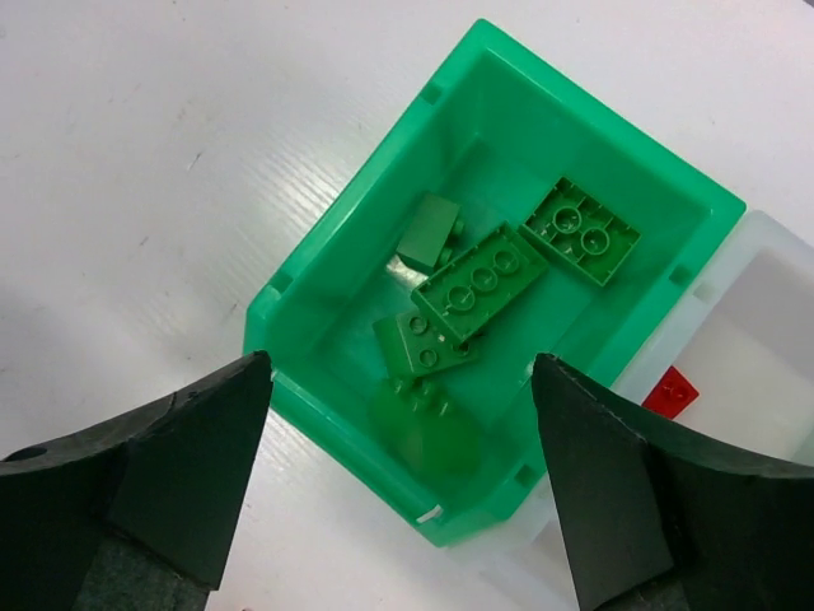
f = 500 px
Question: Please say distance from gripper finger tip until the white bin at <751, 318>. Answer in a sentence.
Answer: The separation between the fingertips and the white bin at <751, 318> measures 18 cm.

